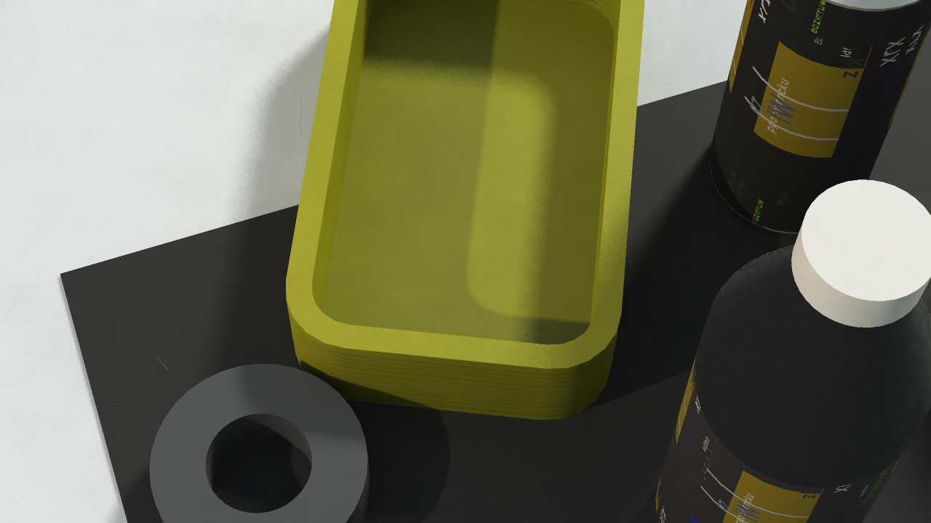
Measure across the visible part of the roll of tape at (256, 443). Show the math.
True size ≈ 6.4 cm
Opposite edges: (153, 443), (365, 443)
Apparent size = 365 − 153 = 212 px
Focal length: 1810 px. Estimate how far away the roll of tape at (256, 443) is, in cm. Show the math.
Depth = focal length × true size ÷ apparent size = 1810 × 6.4 ÷ 212 = 54.6 cm
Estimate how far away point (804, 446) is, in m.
0.427
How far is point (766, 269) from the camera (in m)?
0.427
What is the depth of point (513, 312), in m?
0.585
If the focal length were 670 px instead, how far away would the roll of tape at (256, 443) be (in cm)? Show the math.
Depth = focal length × true size ÷ apparent size = 670 × 6.4 ÷ 212 = 20.2 cm
